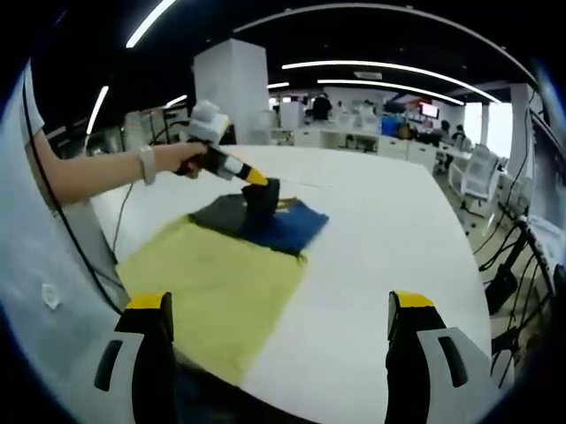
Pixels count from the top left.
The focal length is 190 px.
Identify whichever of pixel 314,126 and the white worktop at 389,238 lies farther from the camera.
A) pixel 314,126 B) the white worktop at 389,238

A) pixel 314,126

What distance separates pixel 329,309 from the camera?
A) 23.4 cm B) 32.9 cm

A) 23.4 cm

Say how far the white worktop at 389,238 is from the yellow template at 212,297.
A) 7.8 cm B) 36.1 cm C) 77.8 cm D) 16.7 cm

B) 36.1 cm

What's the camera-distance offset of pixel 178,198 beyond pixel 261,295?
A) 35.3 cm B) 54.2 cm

A) 35.3 cm

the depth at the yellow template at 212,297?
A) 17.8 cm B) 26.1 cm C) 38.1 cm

B) 26.1 cm

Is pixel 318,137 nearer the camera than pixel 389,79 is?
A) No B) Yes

B) Yes

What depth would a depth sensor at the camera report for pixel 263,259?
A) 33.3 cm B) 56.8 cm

A) 33.3 cm

